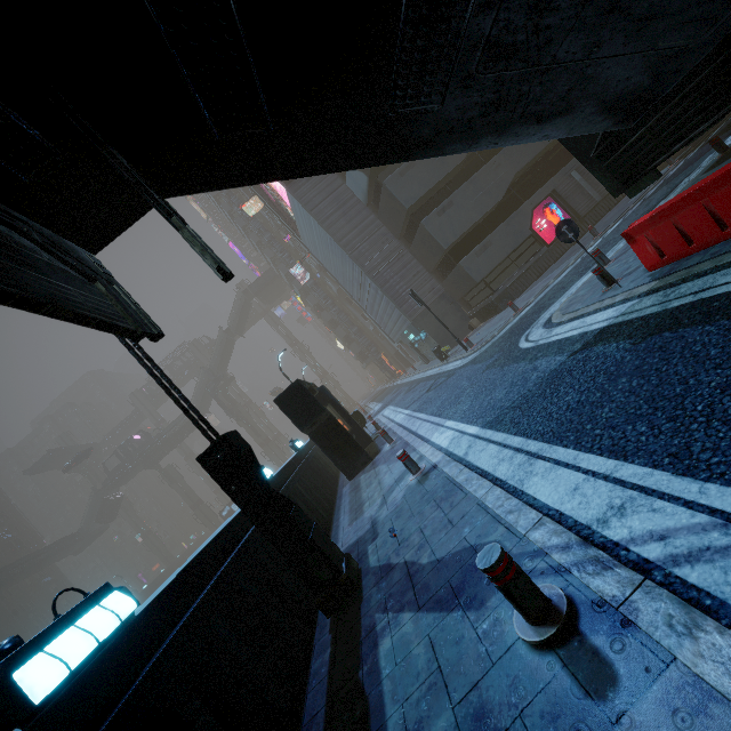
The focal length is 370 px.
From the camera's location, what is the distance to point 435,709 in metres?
2.73

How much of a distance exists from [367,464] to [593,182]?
65.0 feet

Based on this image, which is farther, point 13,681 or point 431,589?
point 431,589

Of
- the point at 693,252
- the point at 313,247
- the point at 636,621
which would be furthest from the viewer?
the point at 313,247

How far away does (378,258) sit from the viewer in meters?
23.5

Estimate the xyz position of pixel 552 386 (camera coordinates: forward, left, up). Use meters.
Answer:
(6.12, -3.13, -0.35)

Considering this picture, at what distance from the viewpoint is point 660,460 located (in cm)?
306

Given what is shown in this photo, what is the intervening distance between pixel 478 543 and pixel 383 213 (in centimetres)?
2165

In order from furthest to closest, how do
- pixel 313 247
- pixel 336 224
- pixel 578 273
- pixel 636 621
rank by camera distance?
pixel 313 247 → pixel 336 224 → pixel 578 273 → pixel 636 621

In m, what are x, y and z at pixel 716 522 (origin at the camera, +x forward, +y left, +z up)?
(2.31, -2.22, -0.99)

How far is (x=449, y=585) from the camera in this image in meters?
3.83

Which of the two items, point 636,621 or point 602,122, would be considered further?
point 602,122

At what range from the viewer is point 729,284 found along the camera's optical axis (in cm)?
453

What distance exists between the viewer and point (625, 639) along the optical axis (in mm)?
2160

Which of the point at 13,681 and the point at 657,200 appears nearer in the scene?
the point at 13,681

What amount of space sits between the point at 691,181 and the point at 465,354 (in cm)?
933

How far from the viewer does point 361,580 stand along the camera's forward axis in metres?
5.53

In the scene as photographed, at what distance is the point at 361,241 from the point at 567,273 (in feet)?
43.0

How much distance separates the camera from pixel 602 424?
4133 mm

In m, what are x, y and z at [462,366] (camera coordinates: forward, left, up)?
(15.09, -3.99, -0.02)

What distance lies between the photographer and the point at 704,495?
99.4 inches

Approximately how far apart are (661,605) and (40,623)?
77692mm

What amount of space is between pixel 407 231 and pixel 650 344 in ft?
65.3
